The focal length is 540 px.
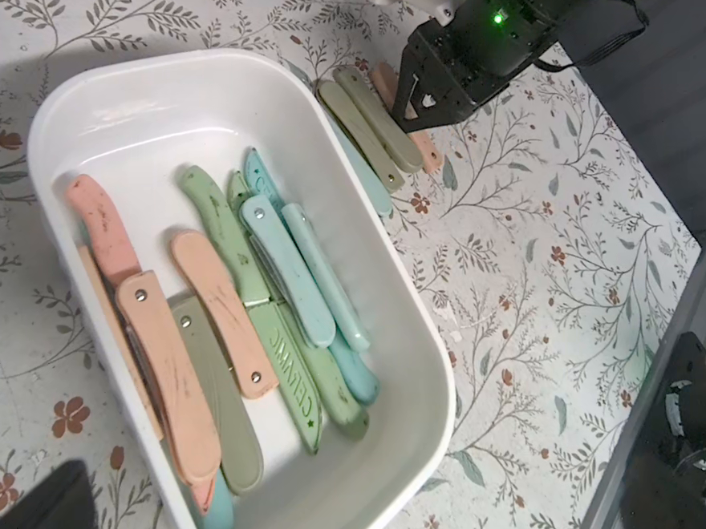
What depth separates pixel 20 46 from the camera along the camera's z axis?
0.303 metres

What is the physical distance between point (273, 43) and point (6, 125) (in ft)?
0.647

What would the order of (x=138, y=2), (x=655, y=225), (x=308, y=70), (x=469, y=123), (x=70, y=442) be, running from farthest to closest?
(x=655, y=225)
(x=469, y=123)
(x=308, y=70)
(x=138, y=2)
(x=70, y=442)

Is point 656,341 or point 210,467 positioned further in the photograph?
point 656,341

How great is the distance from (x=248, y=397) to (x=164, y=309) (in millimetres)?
67

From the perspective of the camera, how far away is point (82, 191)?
282 millimetres

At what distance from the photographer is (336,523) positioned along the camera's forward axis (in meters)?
0.283

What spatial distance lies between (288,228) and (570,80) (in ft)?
1.502

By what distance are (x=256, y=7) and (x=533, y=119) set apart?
1.052ft

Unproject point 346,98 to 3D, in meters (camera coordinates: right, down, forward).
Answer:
(-0.005, -0.128, 0.428)

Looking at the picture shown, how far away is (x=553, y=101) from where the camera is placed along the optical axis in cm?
60.0

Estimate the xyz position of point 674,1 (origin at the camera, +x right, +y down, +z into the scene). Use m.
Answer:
(0.383, -0.295, 0.604)

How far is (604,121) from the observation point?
0.650m

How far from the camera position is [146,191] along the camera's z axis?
319 mm

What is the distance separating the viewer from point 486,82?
1.203 feet

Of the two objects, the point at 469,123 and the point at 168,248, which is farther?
the point at 469,123

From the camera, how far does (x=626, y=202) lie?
61.4 cm

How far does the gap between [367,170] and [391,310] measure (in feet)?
0.383

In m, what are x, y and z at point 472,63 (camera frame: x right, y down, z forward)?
(0.084, -0.134, 0.366)

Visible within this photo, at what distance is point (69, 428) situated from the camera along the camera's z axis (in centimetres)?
27.0

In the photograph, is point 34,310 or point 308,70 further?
point 308,70

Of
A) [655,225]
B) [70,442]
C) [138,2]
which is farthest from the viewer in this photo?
[655,225]

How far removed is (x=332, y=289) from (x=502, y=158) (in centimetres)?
25.3
